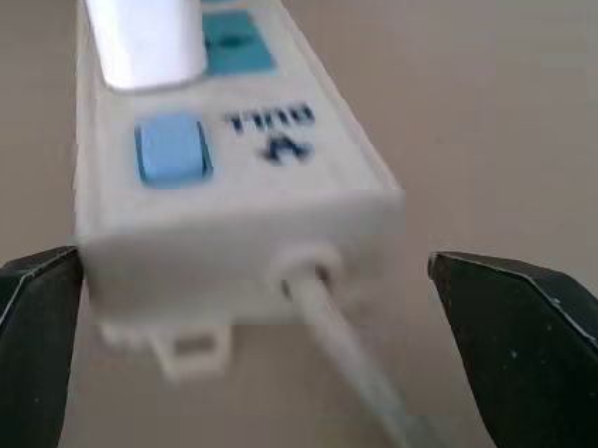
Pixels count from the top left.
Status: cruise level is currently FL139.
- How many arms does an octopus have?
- An octopus has eight arms.
- Would the blue switch near (167, 150) make it through a 0.03 m-wide passage? (yes/no)
- yes
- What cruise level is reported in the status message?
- The reported cruise level is FL139.
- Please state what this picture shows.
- The picture shows a blurry close-up of a white power strip with a blue switch, a white object on top and a cable at its end, resting on a plain brownish surface between two gripper fingers.
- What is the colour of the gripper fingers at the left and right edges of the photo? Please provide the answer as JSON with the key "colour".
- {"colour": "black"}
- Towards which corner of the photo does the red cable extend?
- The cable is white rather than red, and it extends towards the bottom right.
